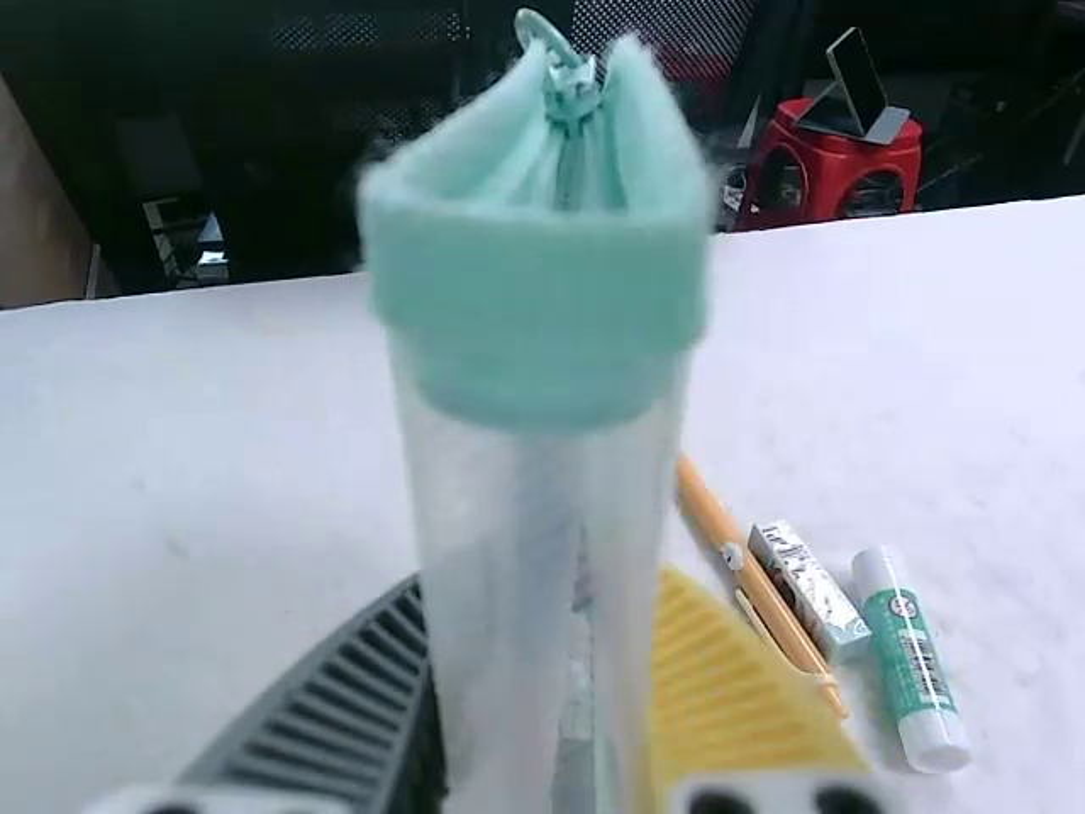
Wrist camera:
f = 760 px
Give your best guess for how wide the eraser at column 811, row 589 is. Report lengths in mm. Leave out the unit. 19
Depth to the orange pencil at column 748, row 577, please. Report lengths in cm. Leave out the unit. 29.9
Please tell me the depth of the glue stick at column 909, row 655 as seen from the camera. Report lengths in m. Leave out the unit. 0.264
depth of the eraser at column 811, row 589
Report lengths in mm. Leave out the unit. 289
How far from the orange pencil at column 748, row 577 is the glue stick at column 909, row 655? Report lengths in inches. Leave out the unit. 2.4
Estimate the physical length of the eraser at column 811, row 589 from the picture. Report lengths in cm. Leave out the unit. 5.9
